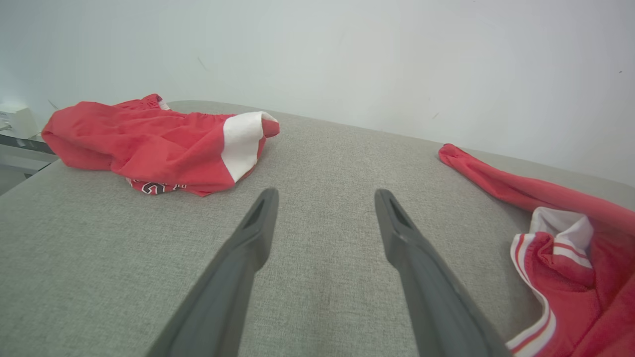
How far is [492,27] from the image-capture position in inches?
18.94

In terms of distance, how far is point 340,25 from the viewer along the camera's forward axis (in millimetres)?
500

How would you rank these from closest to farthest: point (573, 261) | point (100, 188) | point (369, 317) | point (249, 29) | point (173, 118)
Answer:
point (369, 317) → point (573, 261) → point (100, 188) → point (173, 118) → point (249, 29)

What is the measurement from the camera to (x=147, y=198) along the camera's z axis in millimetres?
218

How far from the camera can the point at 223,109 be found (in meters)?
0.426

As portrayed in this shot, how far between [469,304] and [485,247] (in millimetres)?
209

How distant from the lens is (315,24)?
503 mm

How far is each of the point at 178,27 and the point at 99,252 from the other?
0.559 meters

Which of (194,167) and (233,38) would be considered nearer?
(194,167)

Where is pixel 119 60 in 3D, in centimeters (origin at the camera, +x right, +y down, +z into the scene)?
(-49.3, -31.5, 57.0)

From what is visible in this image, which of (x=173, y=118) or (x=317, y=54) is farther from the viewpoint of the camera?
(x=317, y=54)

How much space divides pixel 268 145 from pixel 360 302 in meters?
0.220

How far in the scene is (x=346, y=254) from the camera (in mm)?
198

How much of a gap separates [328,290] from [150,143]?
0.203 meters

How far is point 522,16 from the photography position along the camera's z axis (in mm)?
465

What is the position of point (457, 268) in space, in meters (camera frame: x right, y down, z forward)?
(0.120, 0.070, 0.202)

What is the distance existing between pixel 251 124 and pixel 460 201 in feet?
0.799

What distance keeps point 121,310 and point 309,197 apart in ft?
0.550

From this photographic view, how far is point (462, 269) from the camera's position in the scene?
20.2cm

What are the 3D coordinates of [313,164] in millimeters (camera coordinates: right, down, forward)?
(-5, -28, 290)

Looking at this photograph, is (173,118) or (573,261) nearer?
(573,261)

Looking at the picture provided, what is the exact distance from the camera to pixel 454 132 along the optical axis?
606mm

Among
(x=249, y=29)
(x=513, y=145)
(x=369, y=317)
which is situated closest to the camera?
(x=369, y=317)
